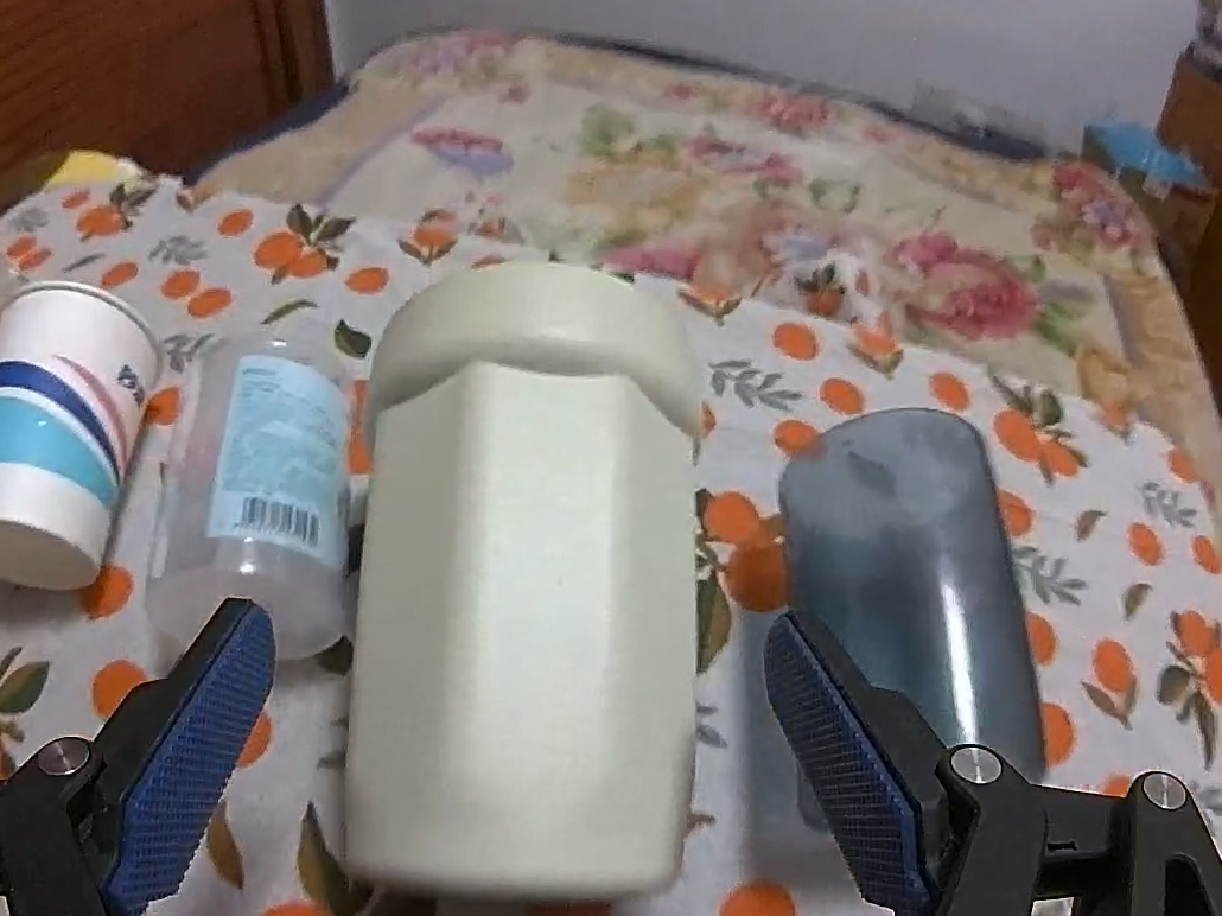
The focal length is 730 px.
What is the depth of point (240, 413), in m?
0.18
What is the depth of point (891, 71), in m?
1.63
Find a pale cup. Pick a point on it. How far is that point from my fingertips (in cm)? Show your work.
Where the fingertips would meet: pixel (524, 614), depth ≈ 12.9 cm
Pale cup: pixel (528, 576), depth ≈ 13.1 cm
Forward = object depth - fingertip depth = 13.1 - 12.9 = 0.2 cm
Right of the fingertips ≈ 0.1 cm
Down from the fingertips ≈ -0.7 cm
Straight-line distance = sqrt(forward^2 + right^2 + down^2) = sqrt(0.2^2 + 0.1^2 + (-0.7)^2) = 0.7 cm
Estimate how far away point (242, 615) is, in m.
0.10
